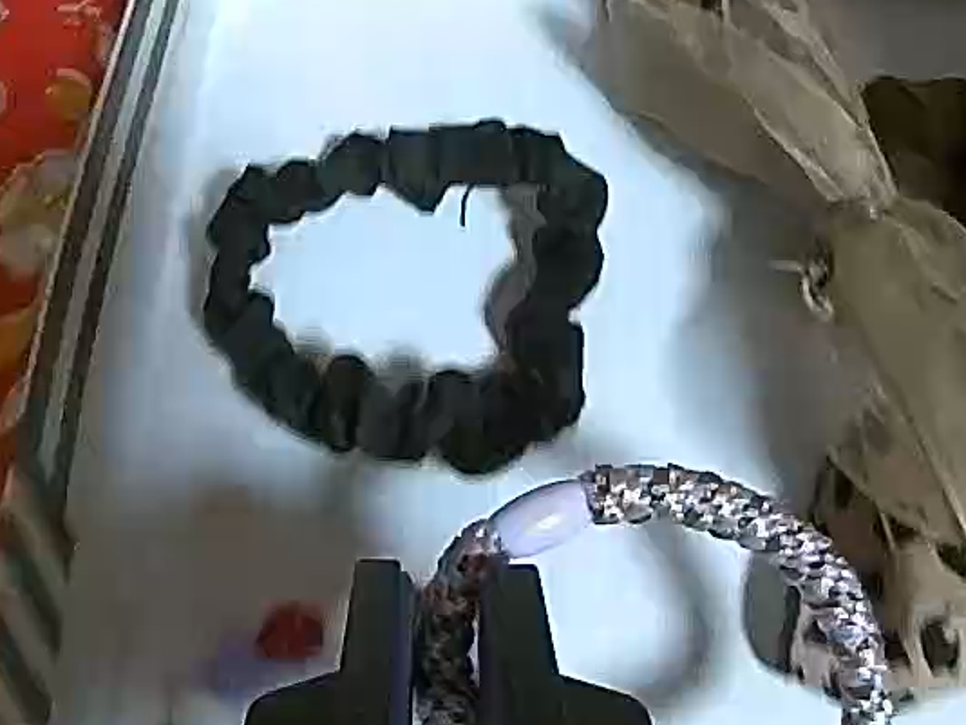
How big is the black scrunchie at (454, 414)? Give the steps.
True size: about 5.8 cm
Edge pixels: (211, 261), (571, 310)
Size in pixels = sqrt((571 - 211)^2 + (310 - 261)^2) = 363 px
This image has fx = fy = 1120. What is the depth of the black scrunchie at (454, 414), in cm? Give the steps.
Depth = focal length * true size / size in pixels = 1120 * 5.8 / 363 = 17.9 cm
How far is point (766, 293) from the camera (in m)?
0.188
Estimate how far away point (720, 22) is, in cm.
17.2
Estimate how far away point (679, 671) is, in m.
0.163
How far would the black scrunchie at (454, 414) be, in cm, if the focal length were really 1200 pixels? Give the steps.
Depth = focal length * true size / size in pixels = 1200 * 5.8 / 363 = 19.2 cm
